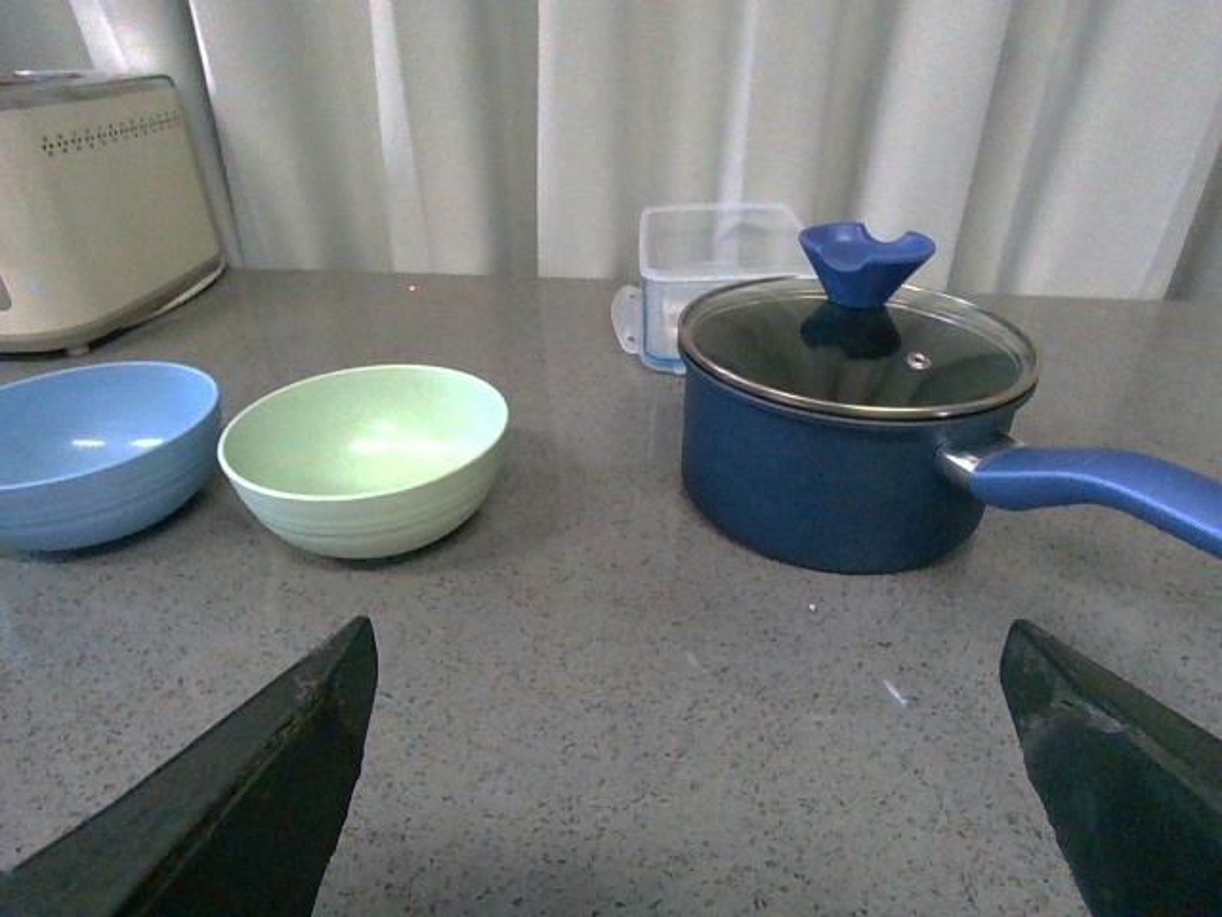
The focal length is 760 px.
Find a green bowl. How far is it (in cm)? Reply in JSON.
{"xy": [371, 459], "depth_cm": 41.7}
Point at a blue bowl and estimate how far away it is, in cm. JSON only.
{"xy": [107, 444], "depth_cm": 41.6}
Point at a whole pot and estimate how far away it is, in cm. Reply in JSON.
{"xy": [825, 463], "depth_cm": 32.0}
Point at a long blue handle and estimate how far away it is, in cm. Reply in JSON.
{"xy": [1173, 497], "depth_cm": 24.1}
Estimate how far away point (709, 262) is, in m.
0.710
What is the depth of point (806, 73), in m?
0.625
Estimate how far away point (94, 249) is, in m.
0.568
